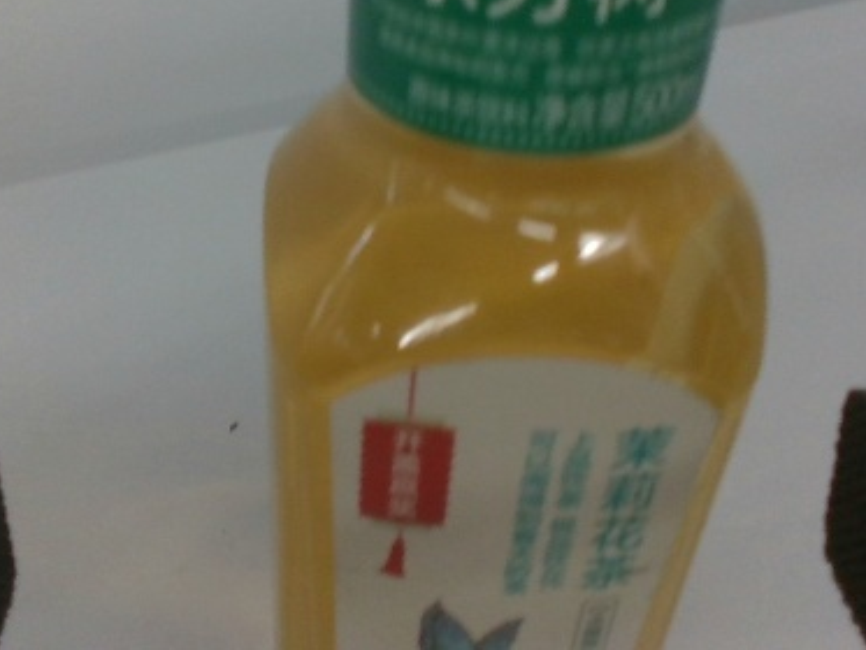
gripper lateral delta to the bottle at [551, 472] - Right by 1.6cm
